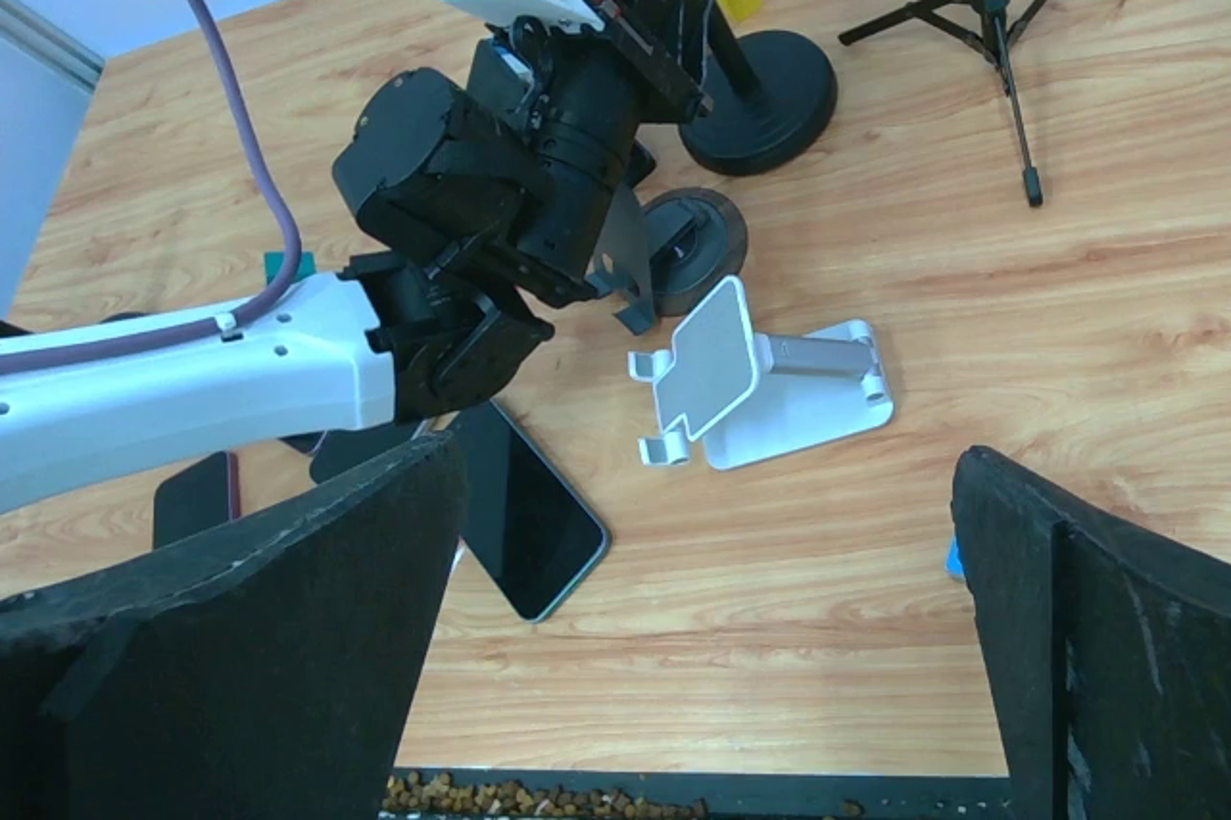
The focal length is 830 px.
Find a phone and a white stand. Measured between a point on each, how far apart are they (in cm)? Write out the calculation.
Phone: pixel (532, 532), depth ≈ 49.2 cm
White stand: pixel (820, 392), depth ≈ 46.3 cm
Difference across the image ≈ 18.9 cm
Depth difference = 49.2 - 46.3 = 2.9 cm
Total distance = √(difference across the image² + depth difference²) = √(18.9² + 2.9²) = 19.1 cm
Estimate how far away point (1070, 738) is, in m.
0.095
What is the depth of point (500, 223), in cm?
35.5
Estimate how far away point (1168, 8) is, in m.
0.493
